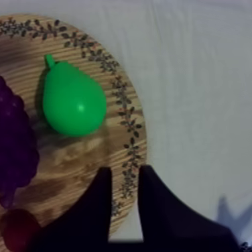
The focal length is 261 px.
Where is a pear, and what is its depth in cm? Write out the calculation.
Position in the image: (72, 104)
Opposite edges: (72, 136), (77, 68)
Size in pixels = √((77 − 72)² + (136 − 68)²) = 68 px
Physical size ≈ 7.6 cm
Depth = focal length × physical size ÷ size in pixels = 261 × 7.6 ÷ 68 = 29.2 cm
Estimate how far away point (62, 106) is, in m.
0.27
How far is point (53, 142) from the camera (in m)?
0.31
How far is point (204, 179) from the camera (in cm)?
42.0
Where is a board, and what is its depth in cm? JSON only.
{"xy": [128, 127], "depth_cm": 35.0}
